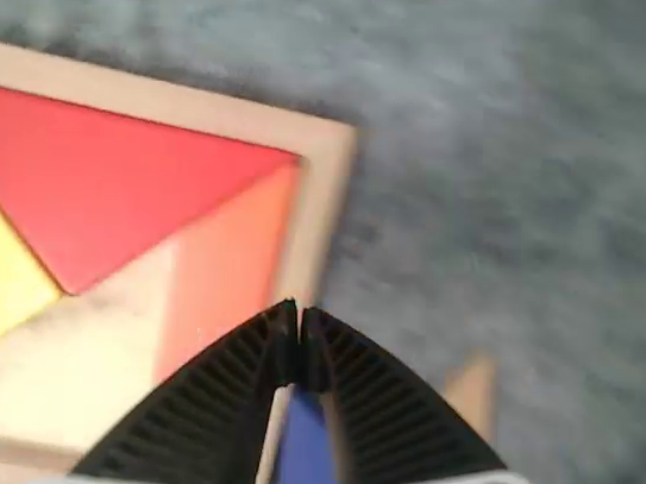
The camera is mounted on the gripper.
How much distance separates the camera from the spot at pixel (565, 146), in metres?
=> About 0.15 metres.
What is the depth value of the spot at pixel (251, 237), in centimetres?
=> About 15 centimetres.
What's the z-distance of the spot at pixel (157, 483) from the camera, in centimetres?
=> About 8 centimetres.
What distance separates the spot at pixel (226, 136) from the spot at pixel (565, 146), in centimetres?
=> About 9 centimetres.
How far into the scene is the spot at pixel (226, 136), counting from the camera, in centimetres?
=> About 14 centimetres.
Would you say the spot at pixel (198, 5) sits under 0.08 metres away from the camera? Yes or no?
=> No.
